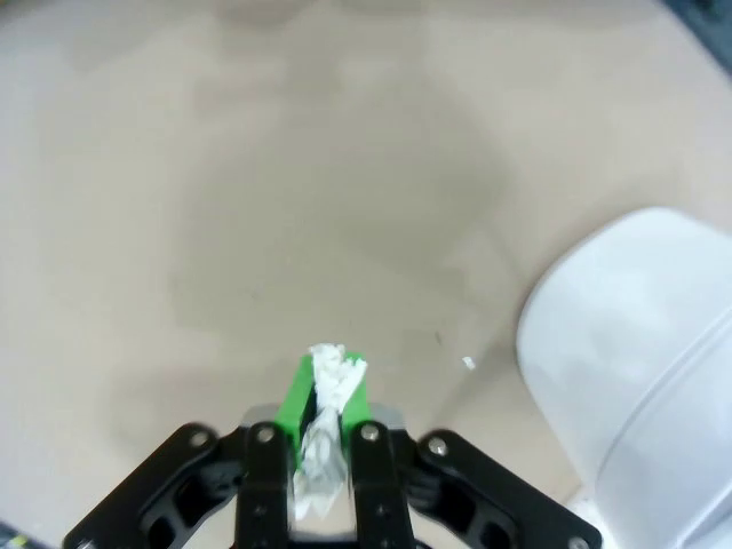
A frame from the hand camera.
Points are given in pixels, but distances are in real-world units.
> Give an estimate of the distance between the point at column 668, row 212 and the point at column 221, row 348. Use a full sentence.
The segment joining the point at column 668, row 212 and the point at column 221, row 348 has a length of 22.7 cm.
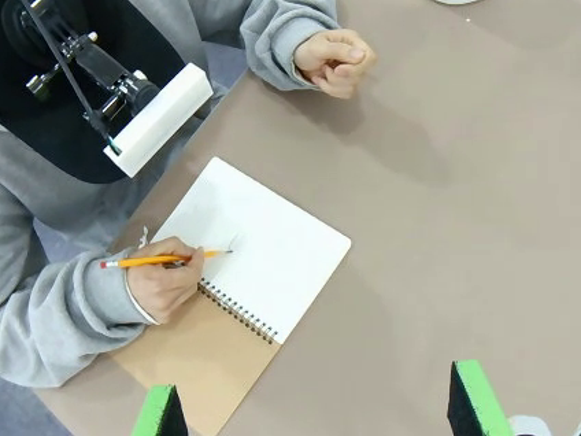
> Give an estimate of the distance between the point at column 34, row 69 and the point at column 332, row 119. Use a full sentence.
The segment joining the point at column 34, row 69 and the point at column 332, row 119 has a length of 36.7 cm.
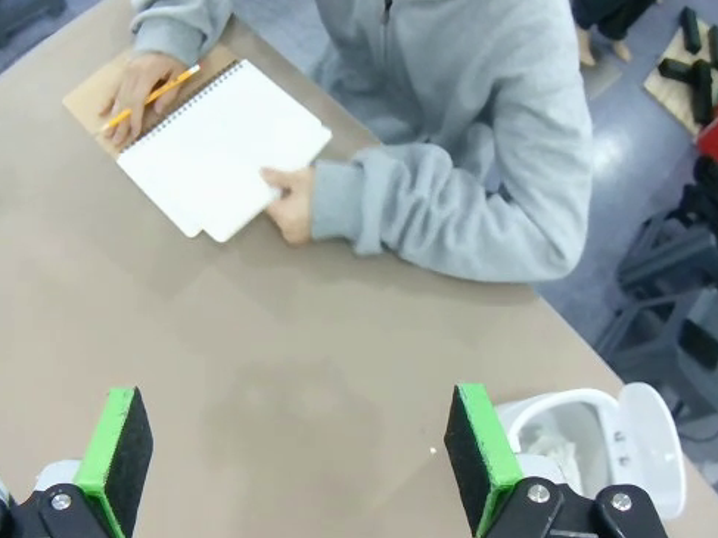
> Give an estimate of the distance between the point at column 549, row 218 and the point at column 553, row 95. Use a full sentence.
The segment joining the point at column 549, row 218 and the point at column 553, row 95 has a length of 13.0 cm.
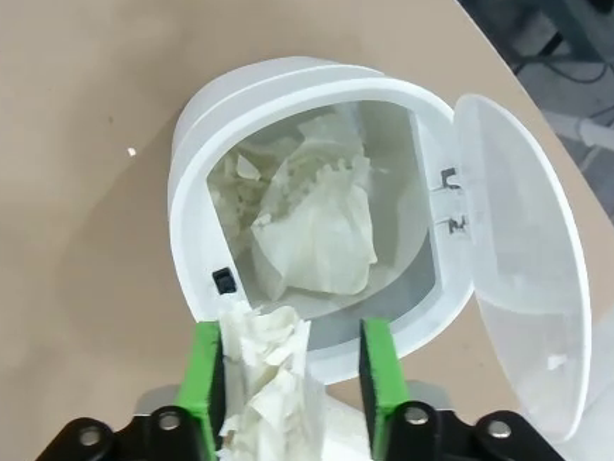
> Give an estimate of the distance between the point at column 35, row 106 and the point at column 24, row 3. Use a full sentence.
The segment joining the point at column 35, row 106 and the point at column 24, row 3 has a length of 6.3 cm.
